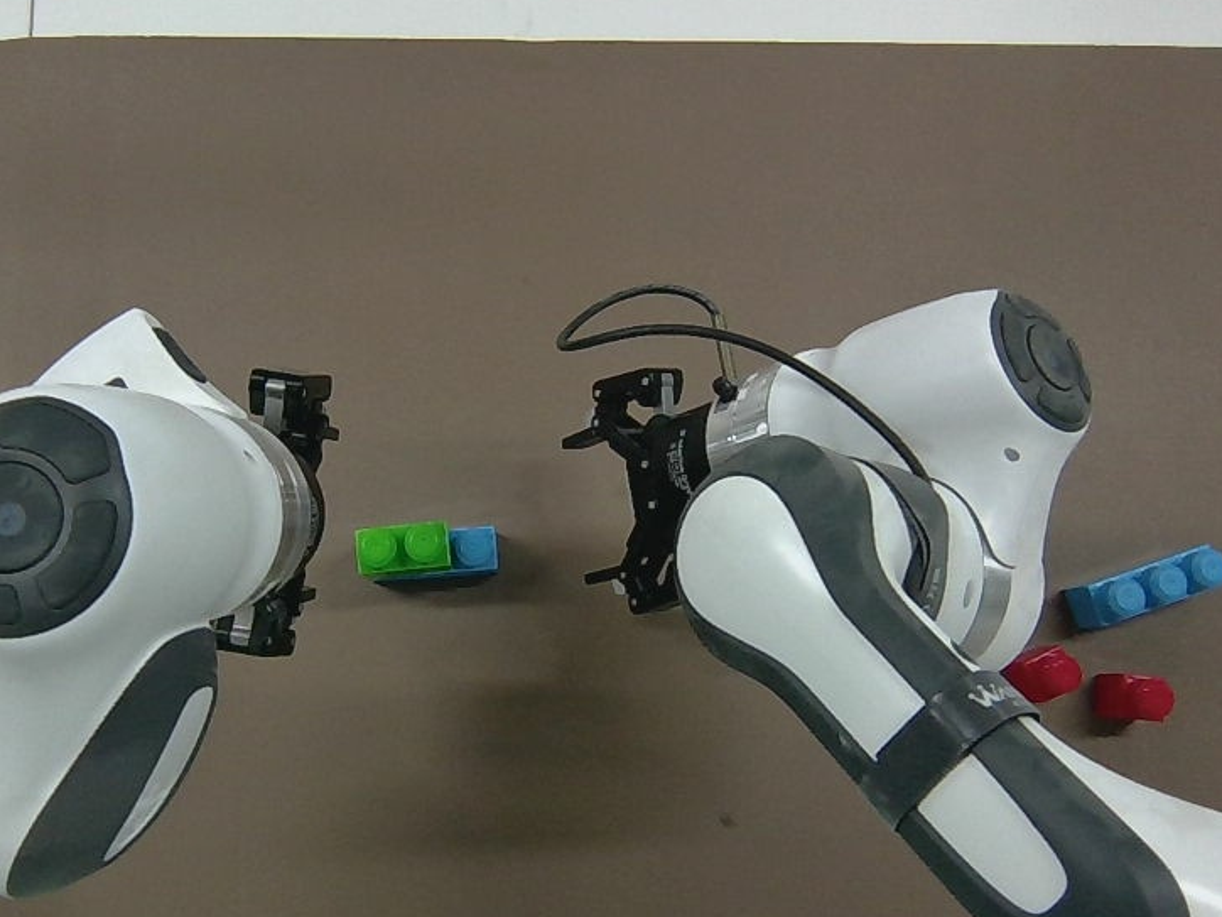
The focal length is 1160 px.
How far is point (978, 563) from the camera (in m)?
0.50
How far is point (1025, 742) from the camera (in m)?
0.39
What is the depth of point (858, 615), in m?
0.43
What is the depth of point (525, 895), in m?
0.83
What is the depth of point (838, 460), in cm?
48.0
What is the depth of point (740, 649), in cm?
47.6
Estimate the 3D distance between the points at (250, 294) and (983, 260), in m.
0.56
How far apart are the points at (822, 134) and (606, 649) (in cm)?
42.8
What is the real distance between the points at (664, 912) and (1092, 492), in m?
0.44
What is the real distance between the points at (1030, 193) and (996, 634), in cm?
51.5
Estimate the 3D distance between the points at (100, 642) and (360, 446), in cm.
53.2
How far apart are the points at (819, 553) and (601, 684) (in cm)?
41.3
